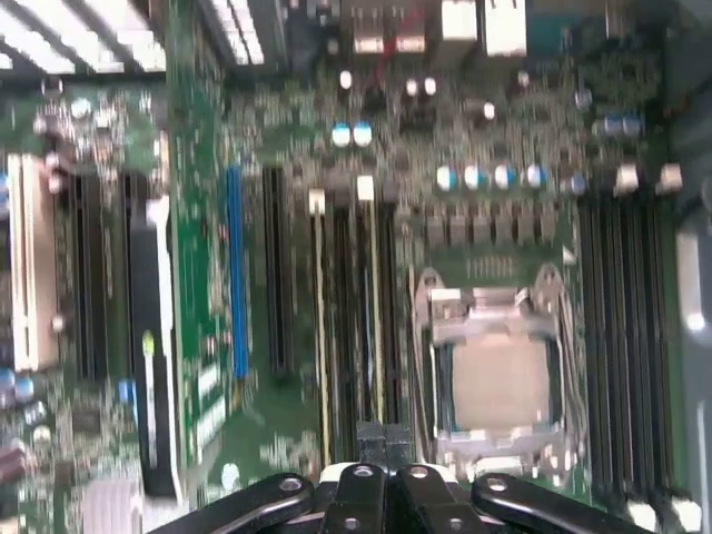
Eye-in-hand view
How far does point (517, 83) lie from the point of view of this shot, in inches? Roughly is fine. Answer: 8in
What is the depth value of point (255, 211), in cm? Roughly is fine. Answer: 20cm
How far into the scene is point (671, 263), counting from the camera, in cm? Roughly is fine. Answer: 21cm
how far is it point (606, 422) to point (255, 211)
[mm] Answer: 188mm
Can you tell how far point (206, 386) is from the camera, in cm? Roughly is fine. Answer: 15cm
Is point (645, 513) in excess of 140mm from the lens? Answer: Yes
